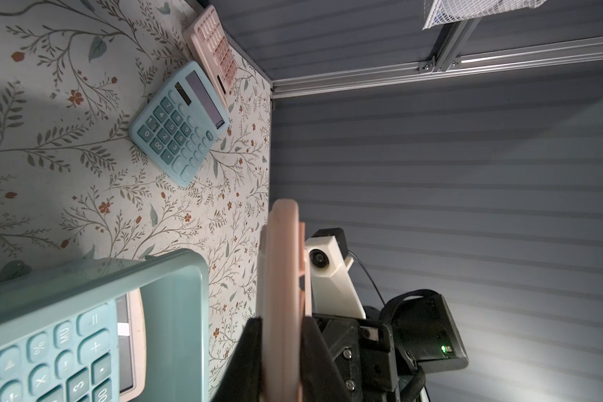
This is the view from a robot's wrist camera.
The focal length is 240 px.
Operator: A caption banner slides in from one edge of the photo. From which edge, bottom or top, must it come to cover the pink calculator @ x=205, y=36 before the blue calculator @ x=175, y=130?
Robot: top
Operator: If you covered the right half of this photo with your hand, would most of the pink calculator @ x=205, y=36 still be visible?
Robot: yes
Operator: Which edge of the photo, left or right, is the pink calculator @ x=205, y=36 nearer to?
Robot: left
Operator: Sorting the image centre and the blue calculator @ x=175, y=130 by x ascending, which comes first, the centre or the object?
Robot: the object
